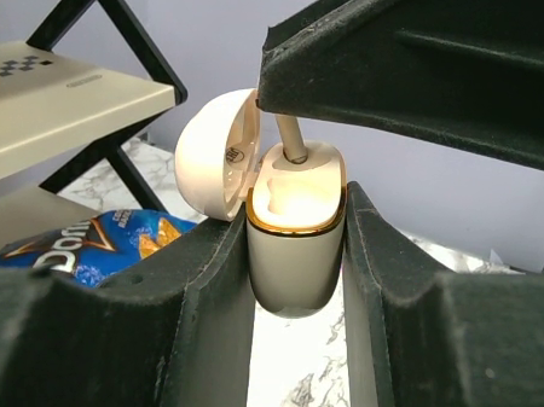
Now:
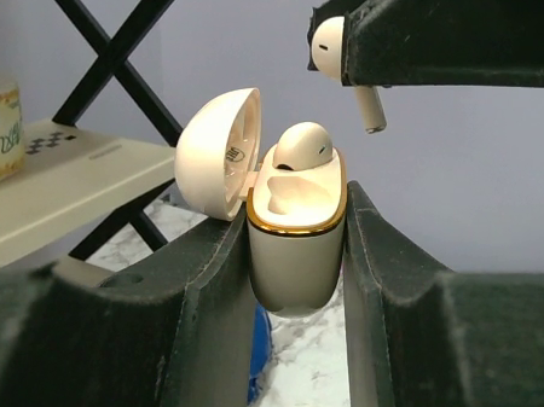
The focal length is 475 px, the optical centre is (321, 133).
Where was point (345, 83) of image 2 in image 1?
moved
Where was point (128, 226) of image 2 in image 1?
[104, 161]
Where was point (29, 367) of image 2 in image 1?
on the gripper
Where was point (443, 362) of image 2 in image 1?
on the gripper
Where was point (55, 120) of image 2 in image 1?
[29, 42]
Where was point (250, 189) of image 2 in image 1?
moved
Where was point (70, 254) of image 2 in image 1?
[41, 185]
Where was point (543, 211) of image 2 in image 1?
[526, 181]
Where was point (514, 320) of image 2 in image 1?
on the gripper
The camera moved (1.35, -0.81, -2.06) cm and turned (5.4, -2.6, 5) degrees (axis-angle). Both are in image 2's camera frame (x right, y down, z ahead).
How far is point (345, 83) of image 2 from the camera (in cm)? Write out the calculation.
In image 1: it moved, so can't triangulate
Depth ~ 10.3 cm
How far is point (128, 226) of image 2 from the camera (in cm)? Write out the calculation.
In image 1: (104, 161)
Lens distortion: small
Corrected for the turn = (104, 161) rotated by (-5.4, 2.6, -5) degrees = (132, 223)
Parallax in x = 132 - 128 = 4 px, too small to triangulate
Depth ~ 81.1 cm
